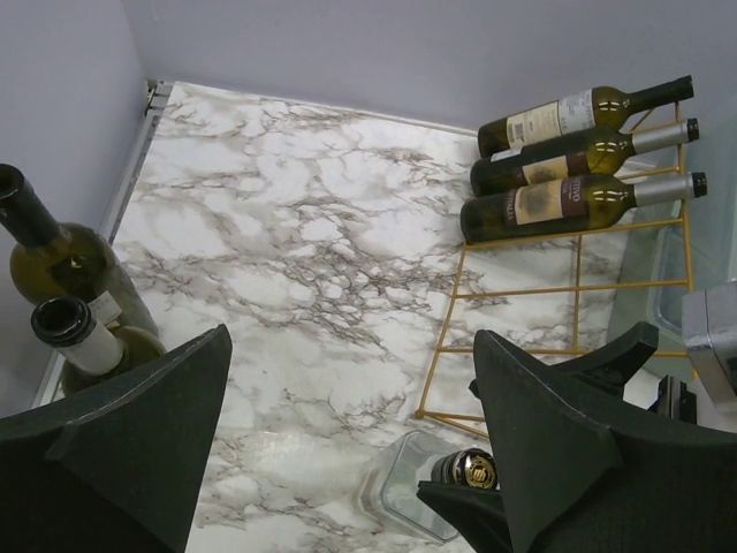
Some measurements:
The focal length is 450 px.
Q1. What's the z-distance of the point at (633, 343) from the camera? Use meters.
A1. It's 0.246 m away.

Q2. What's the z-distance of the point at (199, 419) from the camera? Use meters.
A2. It's 0.122 m away.

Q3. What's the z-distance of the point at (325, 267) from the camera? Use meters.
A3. It's 0.625 m away.

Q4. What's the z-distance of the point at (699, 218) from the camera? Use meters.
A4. It's 0.578 m away.

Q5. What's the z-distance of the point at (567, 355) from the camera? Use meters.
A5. It's 0.633 m away.

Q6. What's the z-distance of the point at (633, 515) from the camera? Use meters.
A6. It's 0.062 m away.

